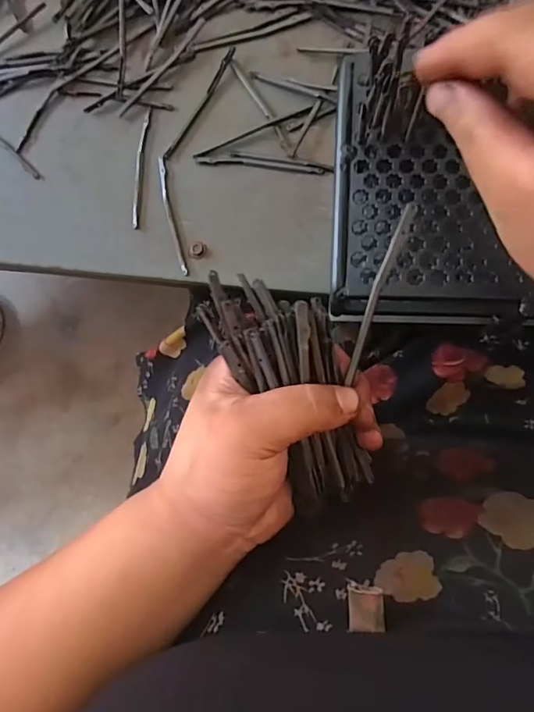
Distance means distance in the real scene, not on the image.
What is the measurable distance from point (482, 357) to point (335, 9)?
28.0 cm

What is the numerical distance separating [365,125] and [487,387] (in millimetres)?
199

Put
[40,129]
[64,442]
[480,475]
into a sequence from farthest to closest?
[64,442], [40,129], [480,475]

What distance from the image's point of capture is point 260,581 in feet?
0.83

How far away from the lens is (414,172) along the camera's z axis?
263mm

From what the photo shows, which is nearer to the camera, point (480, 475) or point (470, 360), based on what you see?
point (480, 475)

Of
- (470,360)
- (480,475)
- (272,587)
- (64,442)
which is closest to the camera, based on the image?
(272,587)

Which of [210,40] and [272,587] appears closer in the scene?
[272,587]

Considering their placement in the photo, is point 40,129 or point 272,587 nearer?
point 272,587

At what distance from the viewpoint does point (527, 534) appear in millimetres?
243

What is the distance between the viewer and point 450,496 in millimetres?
264

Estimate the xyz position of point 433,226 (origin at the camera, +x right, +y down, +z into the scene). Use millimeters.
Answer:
(88, -68, 258)

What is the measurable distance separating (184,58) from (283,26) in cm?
8.0

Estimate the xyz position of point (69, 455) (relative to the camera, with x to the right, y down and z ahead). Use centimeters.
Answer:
(-36.2, 18.2, 89.6)

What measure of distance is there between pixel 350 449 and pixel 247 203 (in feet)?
0.68

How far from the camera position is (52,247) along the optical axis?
38.0 centimetres

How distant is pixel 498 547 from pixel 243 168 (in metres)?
0.30

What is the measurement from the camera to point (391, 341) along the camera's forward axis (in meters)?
0.38

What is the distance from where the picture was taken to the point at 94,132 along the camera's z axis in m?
0.39

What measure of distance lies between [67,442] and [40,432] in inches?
1.97

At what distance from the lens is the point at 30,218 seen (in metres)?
0.39

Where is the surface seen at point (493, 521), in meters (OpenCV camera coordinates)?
(0.115, 0.084, 0.249)

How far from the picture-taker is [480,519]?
0.823 feet
